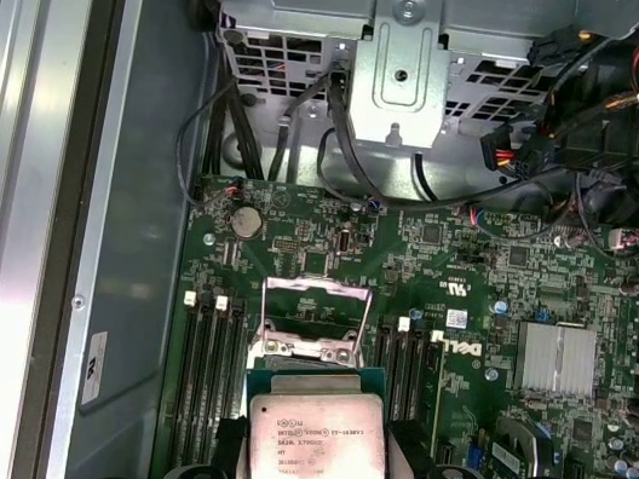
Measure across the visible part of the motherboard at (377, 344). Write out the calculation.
True size ≈ 30.2 cm
Opposite edges: (172, 329), (635, 363)
Size in pixels = √((635 - 172)² + (363 - 329)²) = 464 px
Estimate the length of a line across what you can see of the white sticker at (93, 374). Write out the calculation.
True size ≈ 3.1 cm
Opposite edges: (89, 402), (100, 332)
Size in pixels = √((100 - 89)² + (402 - 332)²) = 71 px
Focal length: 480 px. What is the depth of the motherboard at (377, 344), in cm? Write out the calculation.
Depth = focal length × true size / size in pixels = 480 × 30.2 / 464 = 31.2 cm
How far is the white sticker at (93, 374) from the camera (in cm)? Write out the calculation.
Depth = focal length × true size / size in pixels = 480 × 3.1 / 71 = 21.0 cm
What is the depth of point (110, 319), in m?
0.217
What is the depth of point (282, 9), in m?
0.250
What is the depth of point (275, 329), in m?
0.312
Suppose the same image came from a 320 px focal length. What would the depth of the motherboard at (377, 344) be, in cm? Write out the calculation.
Depth = focal length × true size / size in pixels = 320 × 30.2 / 464 = 20.8 cm
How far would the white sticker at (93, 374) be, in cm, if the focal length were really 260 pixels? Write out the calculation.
Depth = focal length × true size / size in pixels = 260 × 3.1 / 71 = 11.4 cm
